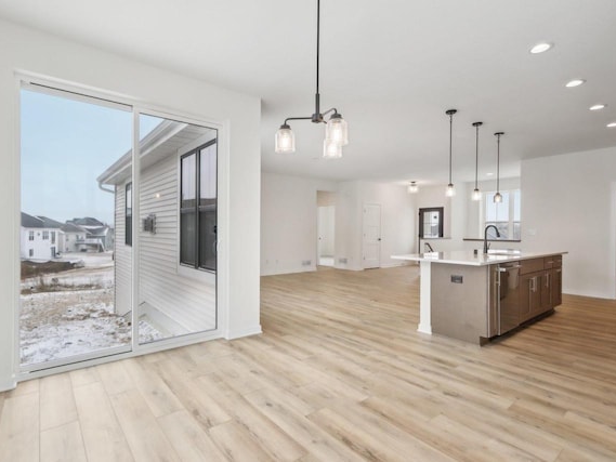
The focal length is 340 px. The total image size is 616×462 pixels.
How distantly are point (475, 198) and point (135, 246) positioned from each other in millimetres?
5151

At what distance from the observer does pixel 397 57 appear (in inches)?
119

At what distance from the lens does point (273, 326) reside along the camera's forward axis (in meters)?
4.19

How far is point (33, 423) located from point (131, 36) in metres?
2.83

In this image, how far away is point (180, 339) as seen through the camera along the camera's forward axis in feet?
11.1

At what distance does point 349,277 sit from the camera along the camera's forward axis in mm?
8542

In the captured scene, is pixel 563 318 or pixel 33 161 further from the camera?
pixel 563 318

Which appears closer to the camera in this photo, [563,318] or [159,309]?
[159,309]

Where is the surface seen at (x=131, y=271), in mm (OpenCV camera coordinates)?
(-1674, 380, 3136)

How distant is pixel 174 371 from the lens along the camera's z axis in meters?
2.80

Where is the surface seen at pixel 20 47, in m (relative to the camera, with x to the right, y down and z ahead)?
(-2.21, -1.41, 2.50)

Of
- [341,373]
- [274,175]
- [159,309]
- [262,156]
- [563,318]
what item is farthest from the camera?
[274,175]

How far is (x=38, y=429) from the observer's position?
197 cm

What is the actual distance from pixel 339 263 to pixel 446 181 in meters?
4.04

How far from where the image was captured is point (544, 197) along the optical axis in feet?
22.7

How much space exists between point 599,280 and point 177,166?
24.1 feet

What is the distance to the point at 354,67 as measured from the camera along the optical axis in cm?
318

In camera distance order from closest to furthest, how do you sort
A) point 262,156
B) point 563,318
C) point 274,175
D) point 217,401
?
1. point 217,401
2. point 563,318
3. point 262,156
4. point 274,175

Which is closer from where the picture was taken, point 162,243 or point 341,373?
point 341,373

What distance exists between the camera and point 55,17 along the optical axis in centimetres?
240

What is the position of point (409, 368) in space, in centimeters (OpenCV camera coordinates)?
(88, 120, 300)

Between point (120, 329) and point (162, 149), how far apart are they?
5.99ft

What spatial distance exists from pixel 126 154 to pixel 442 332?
384 cm
